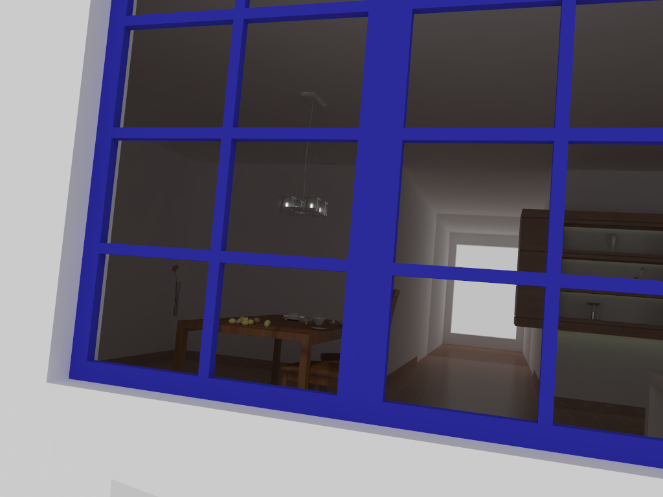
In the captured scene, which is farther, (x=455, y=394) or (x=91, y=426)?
(x=455, y=394)

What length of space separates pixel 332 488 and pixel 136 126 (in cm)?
526

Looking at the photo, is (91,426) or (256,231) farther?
(256,231)

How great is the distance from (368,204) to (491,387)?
19.6ft

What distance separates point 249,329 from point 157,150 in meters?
3.73

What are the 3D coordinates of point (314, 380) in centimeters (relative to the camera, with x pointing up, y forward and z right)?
(-86, 375, -11)

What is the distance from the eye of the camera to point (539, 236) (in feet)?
19.1

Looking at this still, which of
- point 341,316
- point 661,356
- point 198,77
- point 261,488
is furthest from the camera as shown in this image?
point 341,316

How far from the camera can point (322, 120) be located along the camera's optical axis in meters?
5.09

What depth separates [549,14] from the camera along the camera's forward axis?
291 cm

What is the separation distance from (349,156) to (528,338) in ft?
18.9

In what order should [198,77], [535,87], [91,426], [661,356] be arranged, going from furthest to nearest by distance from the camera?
[661,356] > [198,77] > [535,87] > [91,426]

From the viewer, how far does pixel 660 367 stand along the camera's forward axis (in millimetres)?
5730

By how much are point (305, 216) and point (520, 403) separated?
10.4 ft

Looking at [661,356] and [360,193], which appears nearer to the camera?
[360,193]

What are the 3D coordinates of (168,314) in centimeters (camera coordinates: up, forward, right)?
(-81, 701, -199)

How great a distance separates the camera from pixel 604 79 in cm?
367

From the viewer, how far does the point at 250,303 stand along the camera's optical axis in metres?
7.03

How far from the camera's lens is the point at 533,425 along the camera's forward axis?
1282 mm

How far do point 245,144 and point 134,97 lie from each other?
5.09ft

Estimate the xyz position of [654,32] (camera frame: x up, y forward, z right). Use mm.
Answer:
(1129, 3001, 1691)

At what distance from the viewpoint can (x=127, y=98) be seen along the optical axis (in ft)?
16.1

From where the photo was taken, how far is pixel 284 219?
7.01 meters
